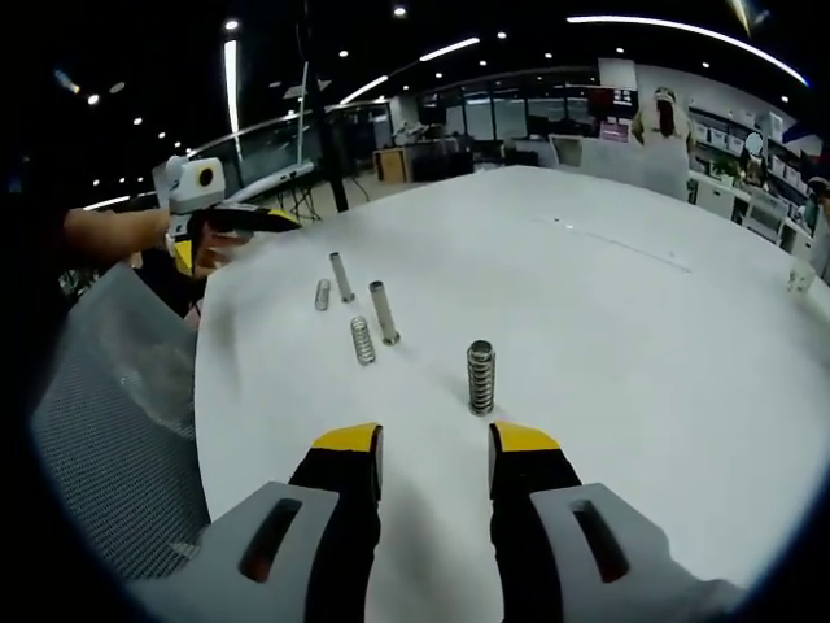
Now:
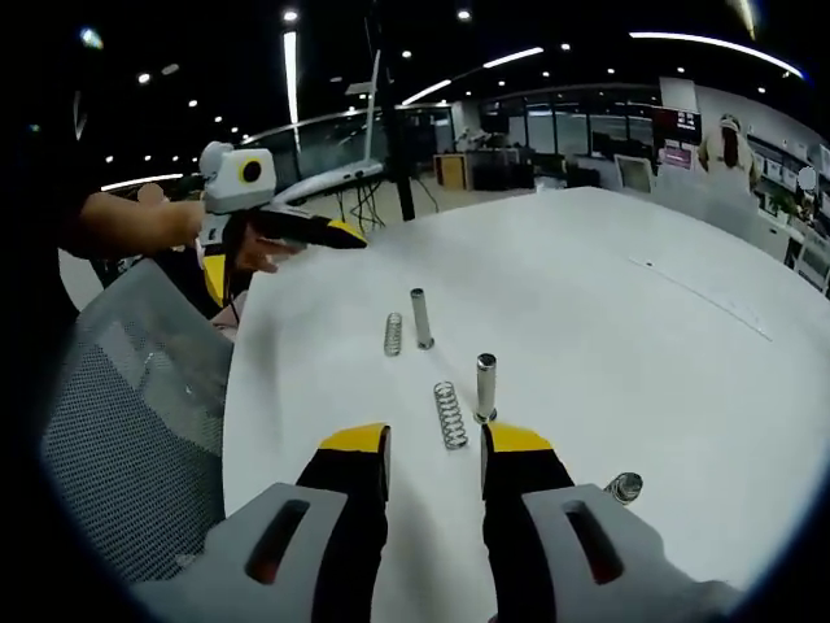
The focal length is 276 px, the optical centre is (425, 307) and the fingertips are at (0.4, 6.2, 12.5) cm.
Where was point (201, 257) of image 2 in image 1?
[172, 246]
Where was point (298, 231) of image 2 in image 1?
[247, 223]
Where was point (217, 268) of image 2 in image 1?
[188, 253]
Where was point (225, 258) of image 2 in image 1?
[191, 244]
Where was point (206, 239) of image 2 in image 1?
[175, 232]
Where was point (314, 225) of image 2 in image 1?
[258, 216]
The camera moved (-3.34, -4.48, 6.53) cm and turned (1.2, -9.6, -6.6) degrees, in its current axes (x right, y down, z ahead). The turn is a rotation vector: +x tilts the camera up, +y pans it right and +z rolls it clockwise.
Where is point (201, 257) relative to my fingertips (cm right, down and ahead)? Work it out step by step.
Same point in image 1: (172, 246)
Lens distortion: too large to triangulate
Depth ~ 16.6 cm
Right of the camera ~ -18.3 cm
Down from the camera ~ -4.1 cm
Offset = (right, down, depth) - fingertips = (-18.3, -4.1, 16.6) - (0.4, 6.2, 12.5) = (-18.7, -10.3, 4.1) cm
Between the fingers? no
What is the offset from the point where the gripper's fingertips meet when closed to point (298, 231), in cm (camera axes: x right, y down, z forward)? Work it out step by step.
Same point in image 1: (247, 223)
Lens distortion: too large to triangulate
Depth ~ 26.2 cm
Right of the camera ~ -13.5 cm
Down from the camera ~ -8.0 cm
Offset = (right, down, depth) - fingertips = (-13.5, -8.0, 26.2) - (0.4, 6.2, 12.5) = (-13.9, -14.2, 13.7) cm
Between the fingers? no
